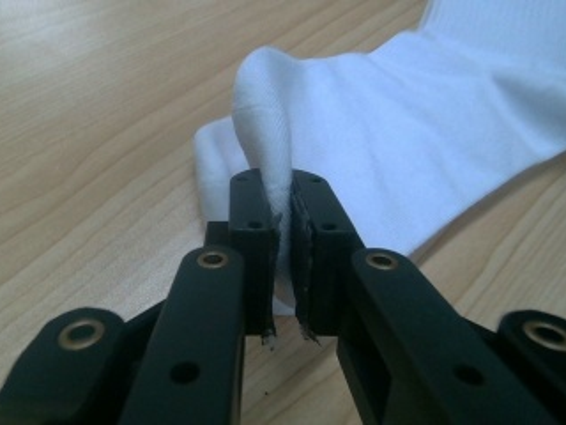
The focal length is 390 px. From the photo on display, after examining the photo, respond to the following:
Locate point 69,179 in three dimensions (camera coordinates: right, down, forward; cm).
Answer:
(-8.5, -1.3, 14.5)

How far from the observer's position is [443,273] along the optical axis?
15.1cm

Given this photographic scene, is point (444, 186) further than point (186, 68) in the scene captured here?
No

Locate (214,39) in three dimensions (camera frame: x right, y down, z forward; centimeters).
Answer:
(-3.5, -8.8, 19.2)

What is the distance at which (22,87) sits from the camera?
0.162m

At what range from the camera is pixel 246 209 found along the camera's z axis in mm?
89

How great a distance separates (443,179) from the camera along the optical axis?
0.522ft

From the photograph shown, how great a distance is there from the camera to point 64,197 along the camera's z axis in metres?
0.142

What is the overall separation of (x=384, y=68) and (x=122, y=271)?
5.90 inches

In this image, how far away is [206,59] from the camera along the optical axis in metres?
0.185

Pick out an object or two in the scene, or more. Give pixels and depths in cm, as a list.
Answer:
- sock (441, 114): 17.8 cm

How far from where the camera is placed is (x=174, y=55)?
18.3 cm

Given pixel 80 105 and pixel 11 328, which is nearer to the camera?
pixel 11 328

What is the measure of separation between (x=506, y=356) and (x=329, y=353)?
7.6 centimetres

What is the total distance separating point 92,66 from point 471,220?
0.595ft

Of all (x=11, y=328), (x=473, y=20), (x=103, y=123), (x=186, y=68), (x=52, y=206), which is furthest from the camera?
(x=473, y=20)

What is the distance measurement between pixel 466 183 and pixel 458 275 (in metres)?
0.038

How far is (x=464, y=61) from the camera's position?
0.197 metres
